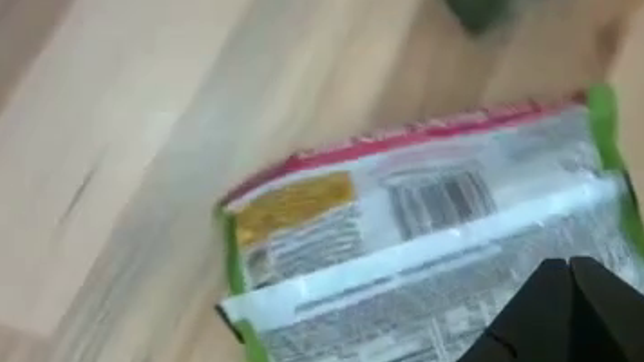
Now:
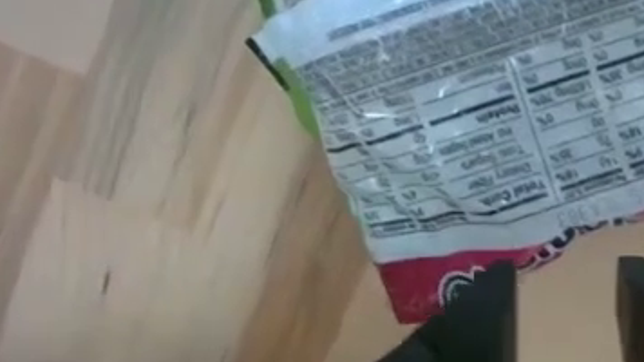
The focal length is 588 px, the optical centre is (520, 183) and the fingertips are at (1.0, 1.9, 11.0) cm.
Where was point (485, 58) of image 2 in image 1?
[413, 321]
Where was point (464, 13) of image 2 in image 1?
[397, 290]
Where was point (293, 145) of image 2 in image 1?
out of view
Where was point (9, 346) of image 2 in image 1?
out of view
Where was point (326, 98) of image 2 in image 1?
[289, 355]
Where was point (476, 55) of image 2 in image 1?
[407, 319]
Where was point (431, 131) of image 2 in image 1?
out of view
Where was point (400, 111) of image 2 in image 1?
out of view
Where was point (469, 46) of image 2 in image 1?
[401, 313]
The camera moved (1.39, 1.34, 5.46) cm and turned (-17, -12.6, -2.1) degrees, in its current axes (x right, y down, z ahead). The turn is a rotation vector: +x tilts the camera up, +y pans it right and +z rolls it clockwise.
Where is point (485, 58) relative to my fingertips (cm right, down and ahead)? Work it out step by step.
In image 1: (413, 321)
Lens distortion: small
With the camera's turn undone = (413, 321) rotated by (17, 12.6, 2.1) degrees = (544, 141)
Shift in y = 141 - 58 = 83 px
Pixels from centre = 141 - 183 = -42 px
Depth = (focal length * move down - pixels from centre * move ahead) / shift = (588 * 1.34 - (-42) * 5.46) / 83 = (787.92 - (-229.32)) / 83 = 1017.24 / 83 = 12.3 cm
Right of the camera = (x - centre x) * depth / focal length = (485 - 520) * 12.3 / 588 = -0.7 cm
Down from the camera = (y - centre y) * depth / focal length = (58 - 183) * 12.3 / 588 = -2.6 cm
Offset = (right, down, depth) - fingertips = (-0.7, -2.6, 12.3) - (1.0, 1.9, 11.0) = (-1.7, -4.5, 1.3) cm
Between the fingers? no
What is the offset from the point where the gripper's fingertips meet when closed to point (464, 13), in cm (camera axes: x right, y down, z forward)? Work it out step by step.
In image 1: (397, 290)
Lens distortion: small
With the camera's turn undone = (397, 290) rotated by (17, 12.6, 2.1) degrees = (529, 111)
Shift in y = 111 - 13 = 98 px
Pixels from centre = 111 - 183 = -72 px
Depth = (focal length * move down - pixels from centre * move ahead) / shift = (588 * 1.34 - (-72) * 5.46) / 98 = (787.92 - (-393.12)) / 98 = 1181.04 / 98 = 12.1 cm
Right of the camera = (x - centre x) * depth / focal length = (464 - 520) * 12.1 / 588 = -1.2 cm
Down from the camera = (y - centre y) * depth / focal length = (13 - 183) * 12.1 / 588 = -3.5 cm
Offset = (right, down, depth) - fingertips = (-1.2, -3.5, 12.1) - (1.0, 1.9, 11.0) = (-2.2, -5.4, 1.1) cm
Between the fingers? no
